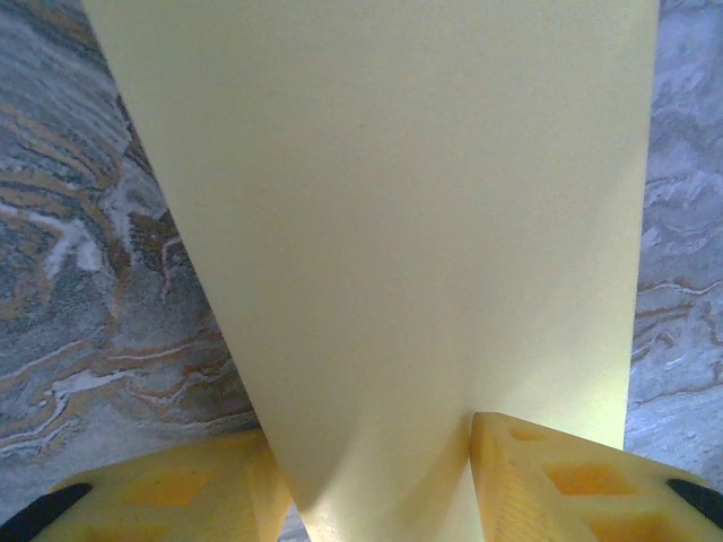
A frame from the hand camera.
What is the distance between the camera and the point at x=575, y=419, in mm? 116
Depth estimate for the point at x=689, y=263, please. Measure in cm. 10.9
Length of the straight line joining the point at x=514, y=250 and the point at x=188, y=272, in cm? 6.0
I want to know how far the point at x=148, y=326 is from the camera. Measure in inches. 2.8
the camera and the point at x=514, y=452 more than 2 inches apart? yep
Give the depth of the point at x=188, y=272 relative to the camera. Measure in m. 0.070
